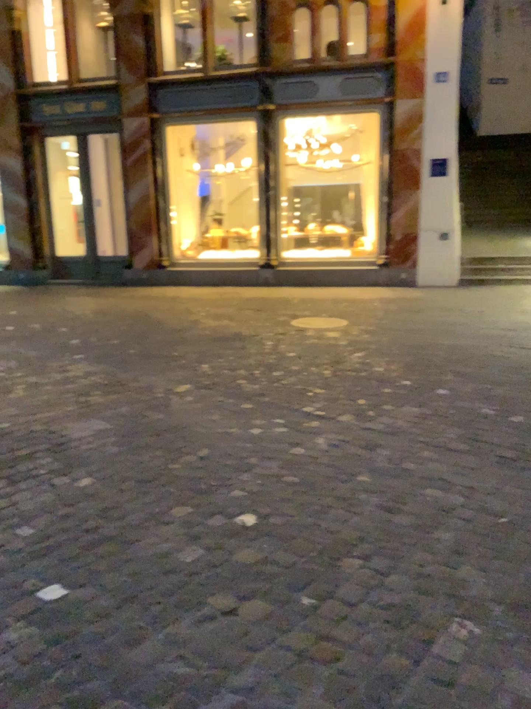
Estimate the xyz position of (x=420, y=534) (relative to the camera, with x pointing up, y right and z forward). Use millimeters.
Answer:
(-768, 639, 2426)

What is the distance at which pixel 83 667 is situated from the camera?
1.72m

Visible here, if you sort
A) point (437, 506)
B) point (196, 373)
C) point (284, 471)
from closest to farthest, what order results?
point (437, 506), point (284, 471), point (196, 373)

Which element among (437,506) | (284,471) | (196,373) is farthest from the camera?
(196,373)

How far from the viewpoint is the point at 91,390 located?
14.7 feet

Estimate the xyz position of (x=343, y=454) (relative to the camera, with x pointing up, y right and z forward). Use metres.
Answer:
(-0.59, 0.44, 3.28)

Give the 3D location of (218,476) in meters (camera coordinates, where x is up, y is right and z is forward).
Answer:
(-0.66, -0.23, 3.00)

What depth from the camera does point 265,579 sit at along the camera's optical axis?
7.00ft

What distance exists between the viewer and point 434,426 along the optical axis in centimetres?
369

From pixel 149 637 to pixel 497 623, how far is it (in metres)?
1.10

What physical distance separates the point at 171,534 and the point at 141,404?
1.82 m

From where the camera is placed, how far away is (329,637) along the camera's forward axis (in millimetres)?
1833

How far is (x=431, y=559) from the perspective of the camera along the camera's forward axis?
2.24m

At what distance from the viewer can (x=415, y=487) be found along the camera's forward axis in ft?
9.38

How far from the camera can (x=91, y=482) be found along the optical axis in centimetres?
294

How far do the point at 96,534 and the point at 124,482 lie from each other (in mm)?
507

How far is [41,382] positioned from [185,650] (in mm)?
3336

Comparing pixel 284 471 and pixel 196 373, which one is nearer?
pixel 284 471

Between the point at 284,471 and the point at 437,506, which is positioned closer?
the point at 437,506

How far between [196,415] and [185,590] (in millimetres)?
1911

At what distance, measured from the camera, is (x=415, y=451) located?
330 centimetres

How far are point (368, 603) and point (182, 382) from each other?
2938mm
